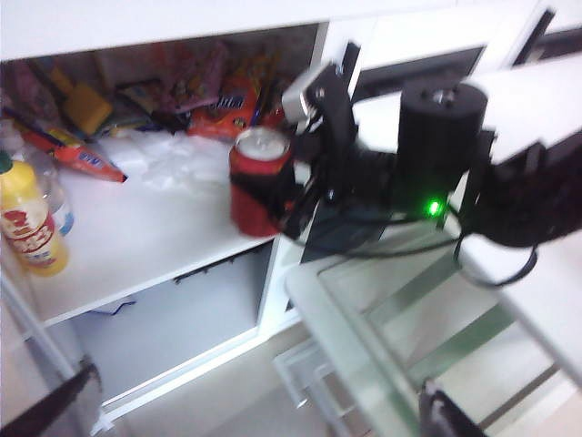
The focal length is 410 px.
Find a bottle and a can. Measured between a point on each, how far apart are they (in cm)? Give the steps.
Bottle: pixel (19, 150), depth ≈ 62.5 cm
Can: pixel (259, 155), depth ≈ 39.3 cm
Gap in the image plane ≈ 38.6 cm
Depth gap = 62.5 − 39.3 = 23.2 cm
Distance = √(gap in the image plane² + depth gap²) = √(38.6² + 23.2²) = 45.0 cm
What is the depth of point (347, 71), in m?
0.496
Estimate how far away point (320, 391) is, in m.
1.053
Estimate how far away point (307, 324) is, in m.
0.761
